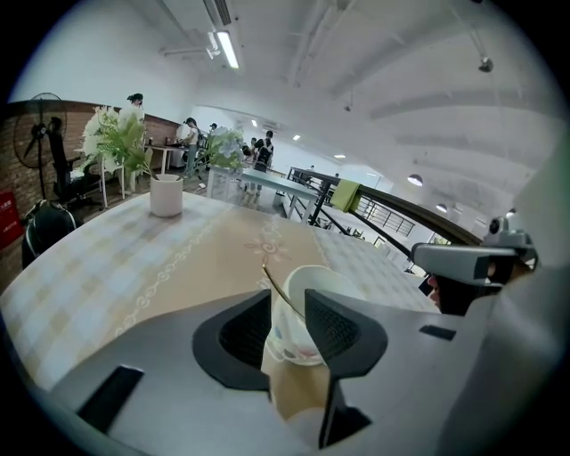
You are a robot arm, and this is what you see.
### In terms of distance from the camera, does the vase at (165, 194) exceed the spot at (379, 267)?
no

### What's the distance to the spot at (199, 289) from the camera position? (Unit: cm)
14 cm

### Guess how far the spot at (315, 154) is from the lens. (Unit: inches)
165 in

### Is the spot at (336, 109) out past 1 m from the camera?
yes

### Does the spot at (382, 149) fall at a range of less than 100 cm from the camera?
no

